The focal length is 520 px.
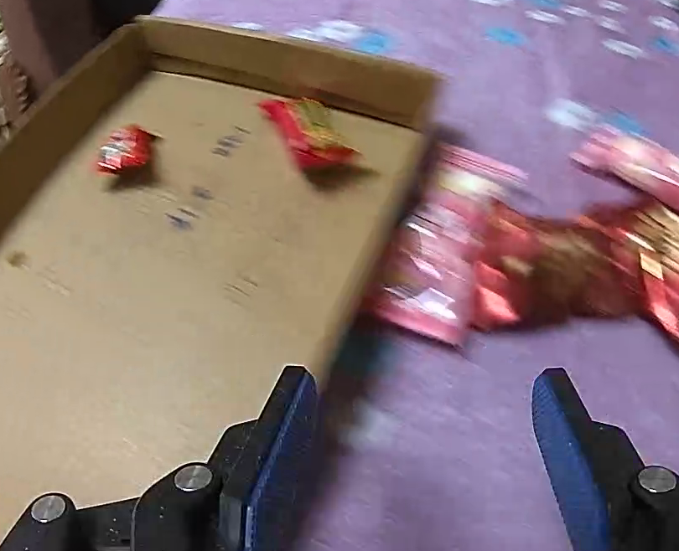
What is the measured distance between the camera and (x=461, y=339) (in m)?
0.19

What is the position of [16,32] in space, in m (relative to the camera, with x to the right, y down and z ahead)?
(-0.861, -0.588, 1.025)

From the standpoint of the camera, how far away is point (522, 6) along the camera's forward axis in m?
0.33

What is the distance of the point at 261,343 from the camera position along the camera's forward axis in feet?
0.65

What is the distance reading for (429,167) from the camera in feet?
0.73

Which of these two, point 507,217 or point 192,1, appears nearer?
point 507,217

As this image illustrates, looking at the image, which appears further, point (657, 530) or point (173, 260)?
point (173, 260)

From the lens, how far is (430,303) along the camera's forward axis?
189mm

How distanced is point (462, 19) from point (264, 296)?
9.56 inches

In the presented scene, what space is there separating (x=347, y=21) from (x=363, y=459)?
0.921 feet

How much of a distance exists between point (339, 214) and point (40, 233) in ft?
0.52

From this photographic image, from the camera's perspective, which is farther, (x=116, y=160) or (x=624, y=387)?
(x=116, y=160)

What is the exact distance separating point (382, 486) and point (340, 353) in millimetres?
54

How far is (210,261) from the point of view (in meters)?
0.22

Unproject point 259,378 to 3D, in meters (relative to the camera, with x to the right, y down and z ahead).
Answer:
(-0.031, 0.038, 0.189)

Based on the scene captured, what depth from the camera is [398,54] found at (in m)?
0.30

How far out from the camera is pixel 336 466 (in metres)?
0.17
